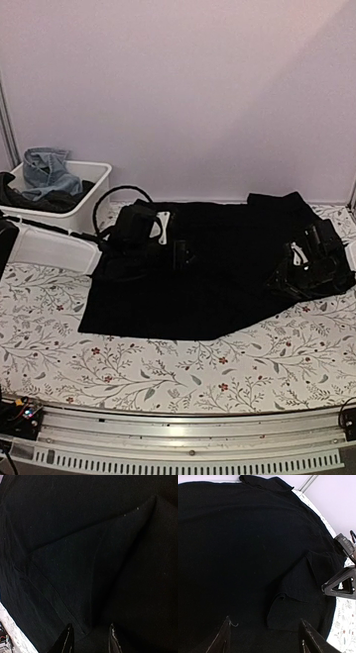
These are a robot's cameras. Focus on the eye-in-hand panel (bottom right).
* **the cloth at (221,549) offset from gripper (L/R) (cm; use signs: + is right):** -7.5
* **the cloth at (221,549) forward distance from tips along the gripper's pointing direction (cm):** 13.7
